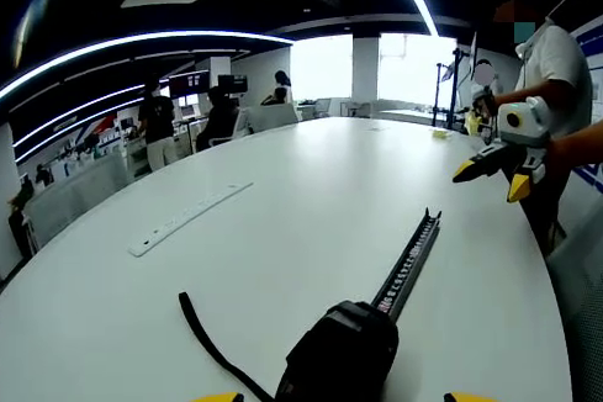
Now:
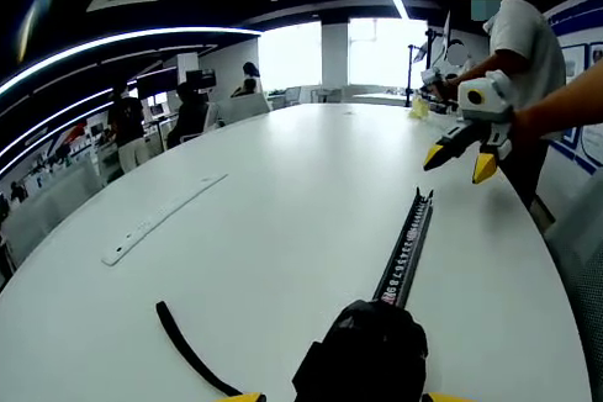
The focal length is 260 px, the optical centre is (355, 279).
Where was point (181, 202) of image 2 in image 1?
[209, 205]
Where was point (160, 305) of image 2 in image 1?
[183, 295]
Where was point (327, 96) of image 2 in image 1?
[356, 110]
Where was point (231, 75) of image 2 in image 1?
[262, 82]
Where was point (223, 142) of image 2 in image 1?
[252, 149]
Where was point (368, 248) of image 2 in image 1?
[374, 261]
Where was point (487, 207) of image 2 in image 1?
[492, 230]
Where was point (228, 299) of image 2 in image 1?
[245, 295]
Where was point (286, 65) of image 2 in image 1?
[317, 76]
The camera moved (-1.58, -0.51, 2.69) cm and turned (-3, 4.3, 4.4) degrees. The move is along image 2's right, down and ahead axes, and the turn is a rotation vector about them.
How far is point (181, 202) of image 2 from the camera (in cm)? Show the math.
Match in image 1: (209, 205)
Lens distortion: too large to triangulate
Depth by eye ≈ 36.8 cm
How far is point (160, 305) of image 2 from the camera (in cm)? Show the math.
Match in image 1: (183, 295)
Lens distortion: too large to triangulate
Depth by eye ≈ 19.6 cm
